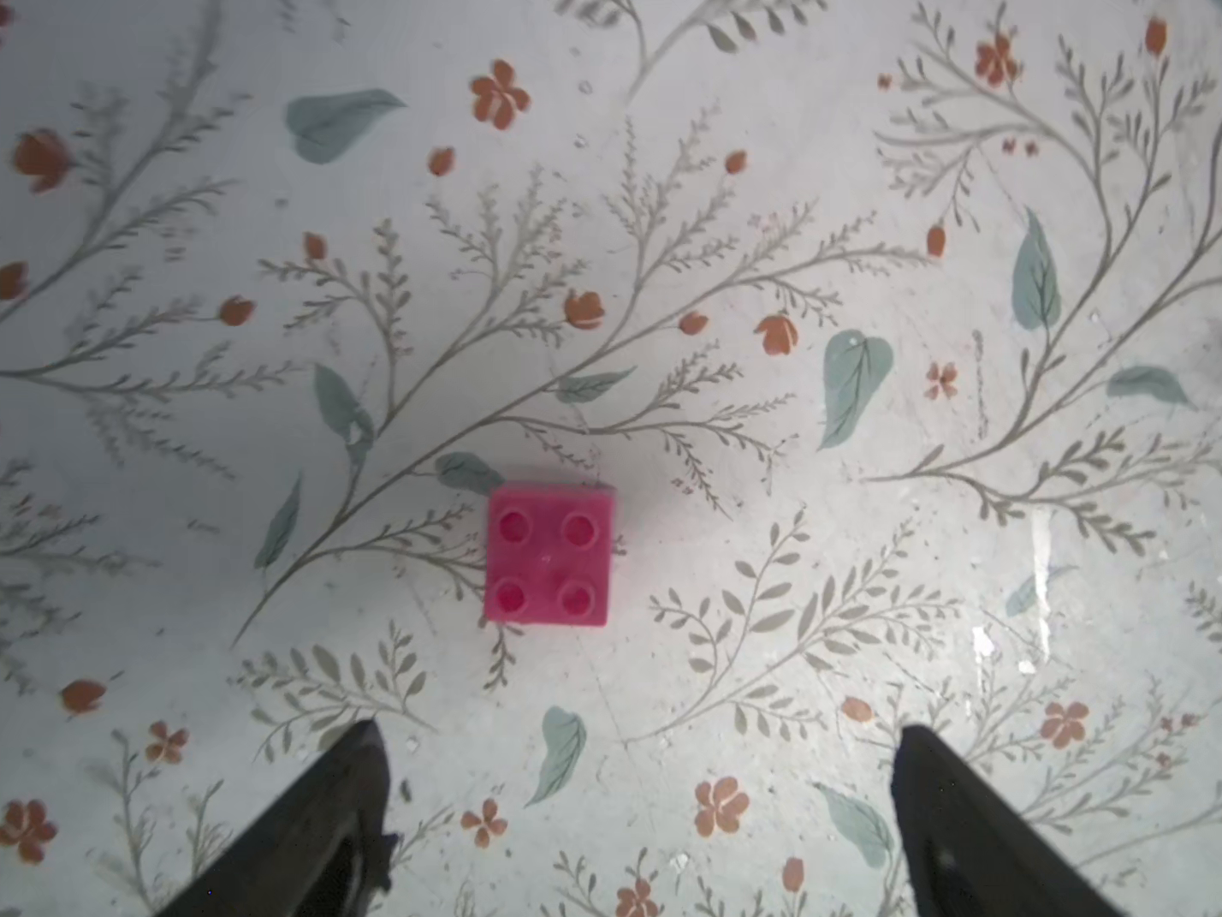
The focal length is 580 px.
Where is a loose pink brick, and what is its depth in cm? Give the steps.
Position in the image: (550, 555)
Edge pixels: (546, 624), (552, 483)
Span in pixels = sqrt((552 - 546)**2 + (624 - 483)**2) = 141 px
True span ~ 3.4 cm
Depth = focal length * true span / span in pixels = 580 * 3.4 / 141 = 14.0 cm
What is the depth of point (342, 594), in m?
0.164
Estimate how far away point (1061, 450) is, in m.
0.169
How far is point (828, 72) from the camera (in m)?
0.164
